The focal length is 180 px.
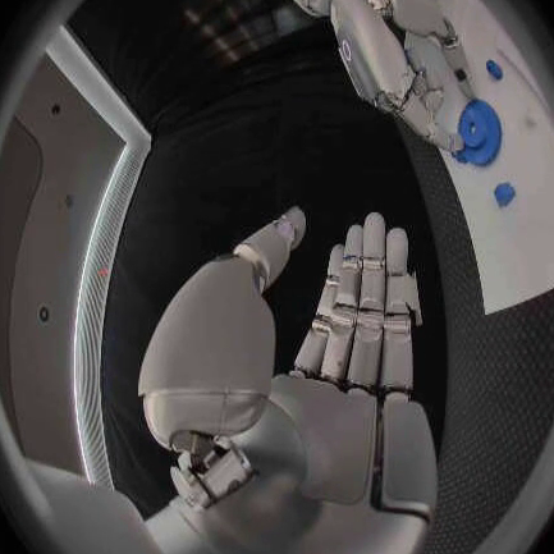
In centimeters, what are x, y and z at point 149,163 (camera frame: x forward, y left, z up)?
(118.4, 113.6, 79.9)

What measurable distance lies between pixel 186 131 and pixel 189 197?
702 millimetres

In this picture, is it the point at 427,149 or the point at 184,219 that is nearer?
the point at 427,149

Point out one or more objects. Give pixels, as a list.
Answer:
- gear (476, 132)

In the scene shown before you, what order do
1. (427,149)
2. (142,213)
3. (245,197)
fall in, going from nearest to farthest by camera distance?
(427,149) < (245,197) < (142,213)

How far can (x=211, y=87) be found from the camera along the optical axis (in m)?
1.03

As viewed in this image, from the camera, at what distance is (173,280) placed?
736mm

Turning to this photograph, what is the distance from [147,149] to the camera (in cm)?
123.7

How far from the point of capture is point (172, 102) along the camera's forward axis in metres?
1.06

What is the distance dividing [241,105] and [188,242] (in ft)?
2.78

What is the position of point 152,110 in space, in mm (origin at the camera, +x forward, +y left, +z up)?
(1060, 1122, 1180)

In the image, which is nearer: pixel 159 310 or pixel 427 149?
pixel 427 149

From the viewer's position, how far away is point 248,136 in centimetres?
82.8

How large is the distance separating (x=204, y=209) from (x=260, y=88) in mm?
846

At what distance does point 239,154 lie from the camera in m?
0.81

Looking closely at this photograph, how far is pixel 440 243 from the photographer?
0.21 metres

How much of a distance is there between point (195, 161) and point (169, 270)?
56.6cm

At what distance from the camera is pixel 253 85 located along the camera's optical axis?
3.299ft
